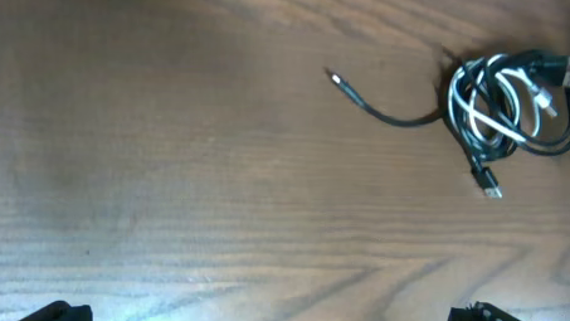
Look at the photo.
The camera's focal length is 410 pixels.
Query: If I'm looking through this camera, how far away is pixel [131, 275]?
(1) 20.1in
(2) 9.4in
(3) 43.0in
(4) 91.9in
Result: (2)
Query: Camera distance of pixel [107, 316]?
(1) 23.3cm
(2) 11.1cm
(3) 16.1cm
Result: (1)
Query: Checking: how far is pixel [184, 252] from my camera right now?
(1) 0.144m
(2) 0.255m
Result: (2)
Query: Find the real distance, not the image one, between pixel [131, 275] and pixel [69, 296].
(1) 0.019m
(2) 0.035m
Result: (2)
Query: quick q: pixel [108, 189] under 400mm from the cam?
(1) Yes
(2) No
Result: (1)
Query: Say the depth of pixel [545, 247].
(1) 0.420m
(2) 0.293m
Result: (1)
